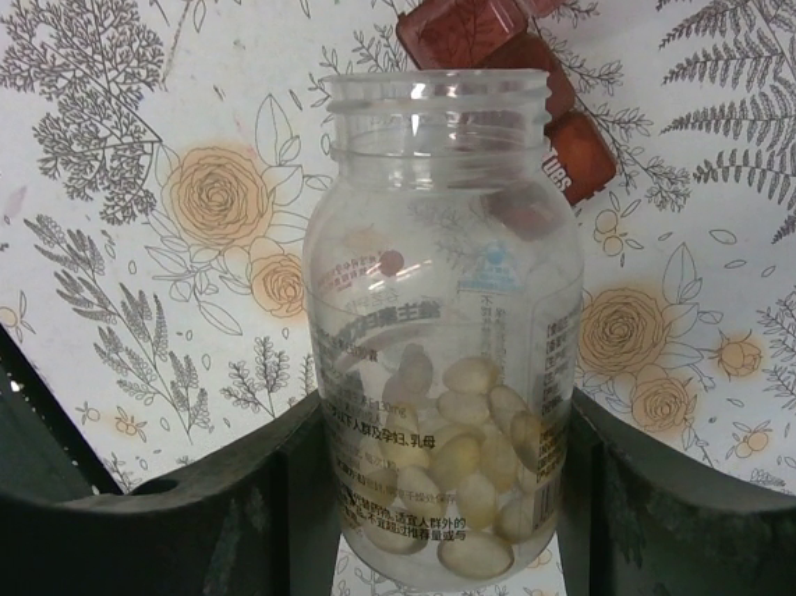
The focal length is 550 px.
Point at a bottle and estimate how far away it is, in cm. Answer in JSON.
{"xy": [444, 301], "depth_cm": 7.9}
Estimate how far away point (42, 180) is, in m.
0.21
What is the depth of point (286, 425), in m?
0.10
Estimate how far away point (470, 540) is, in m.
0.10
